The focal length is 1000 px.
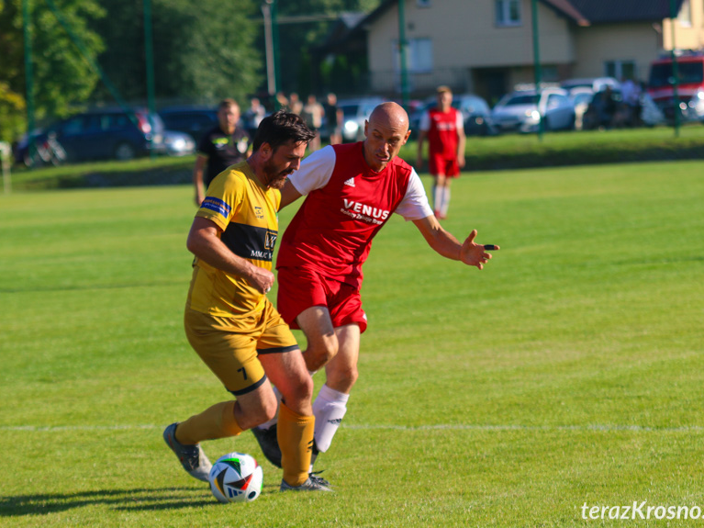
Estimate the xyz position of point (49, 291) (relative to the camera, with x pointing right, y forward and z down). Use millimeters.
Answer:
(-3676, 12091, 334)

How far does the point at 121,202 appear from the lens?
2455 cm

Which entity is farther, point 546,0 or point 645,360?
point 546,0

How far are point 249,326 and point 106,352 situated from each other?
4268 millimetres

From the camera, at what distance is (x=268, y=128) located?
4.86 m

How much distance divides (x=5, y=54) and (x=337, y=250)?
3397 centimetres

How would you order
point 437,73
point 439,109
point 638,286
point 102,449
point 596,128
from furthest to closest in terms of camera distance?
point 437,73
point 596,128
point 439,109
point 638,286
point 102,449

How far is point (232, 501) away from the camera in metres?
5.01

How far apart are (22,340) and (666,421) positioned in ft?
20.1

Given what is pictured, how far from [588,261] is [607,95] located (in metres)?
26.4

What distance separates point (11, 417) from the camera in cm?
689

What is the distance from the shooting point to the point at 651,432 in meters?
5.68

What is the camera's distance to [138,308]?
10.7 m

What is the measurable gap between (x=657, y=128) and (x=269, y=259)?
1171 inches

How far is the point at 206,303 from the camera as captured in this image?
4834 mm

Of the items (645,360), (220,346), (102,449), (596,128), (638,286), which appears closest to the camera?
(220,346)

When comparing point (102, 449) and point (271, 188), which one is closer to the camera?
point (271, 188)

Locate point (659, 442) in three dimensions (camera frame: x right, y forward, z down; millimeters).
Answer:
(1677, 5481, 971)

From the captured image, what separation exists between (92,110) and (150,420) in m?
35.2

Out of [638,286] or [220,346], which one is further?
[638,286]

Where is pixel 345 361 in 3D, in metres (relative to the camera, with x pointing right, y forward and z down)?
(-0.04, 5.46, 0.53)

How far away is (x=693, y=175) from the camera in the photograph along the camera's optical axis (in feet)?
69.8

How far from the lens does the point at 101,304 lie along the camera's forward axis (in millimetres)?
11095
